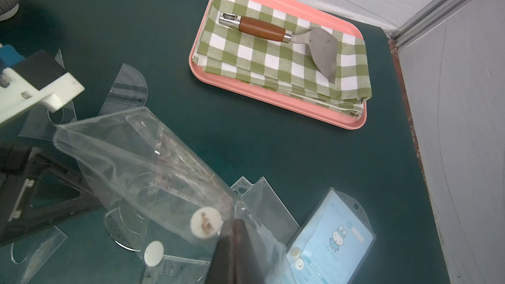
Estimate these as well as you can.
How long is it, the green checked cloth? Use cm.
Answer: 29.9
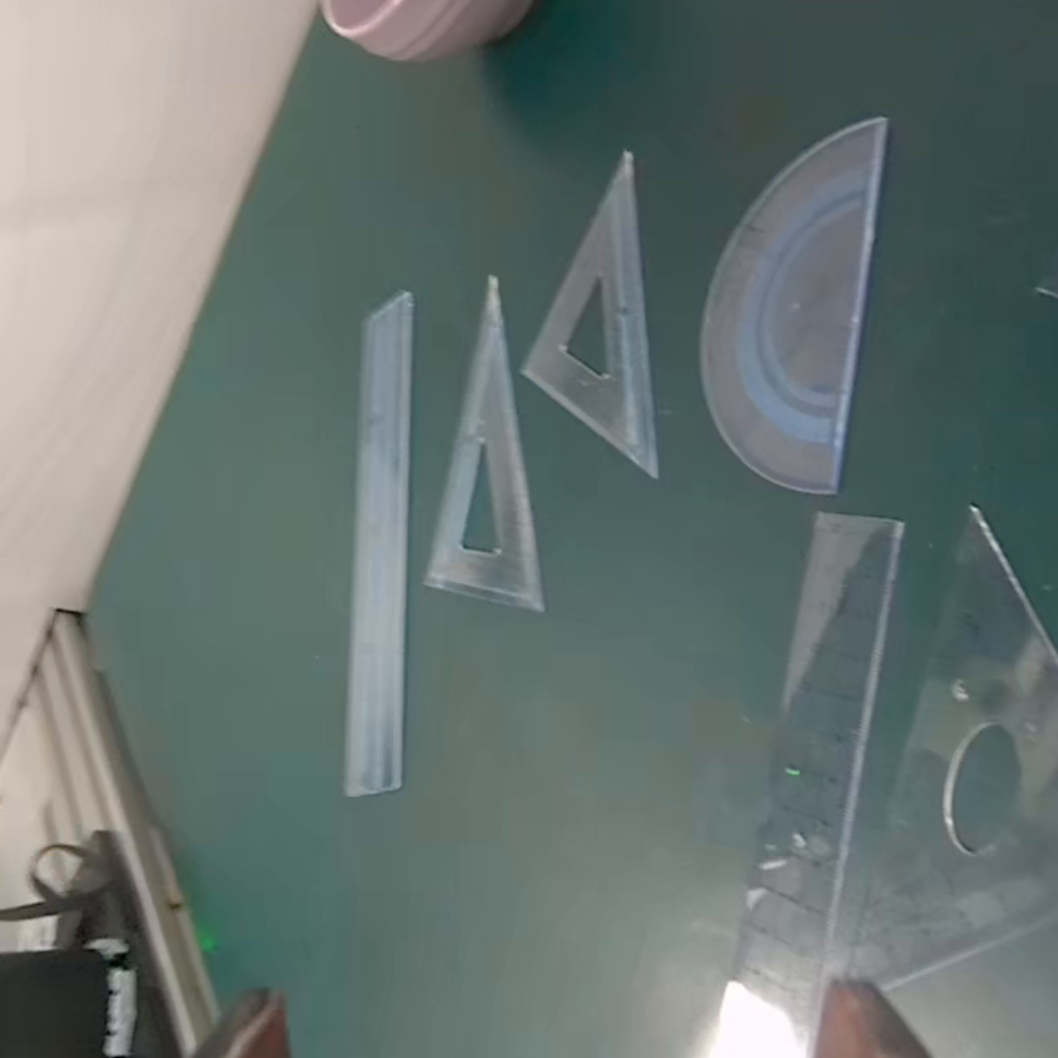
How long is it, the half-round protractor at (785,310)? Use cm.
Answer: 9.7
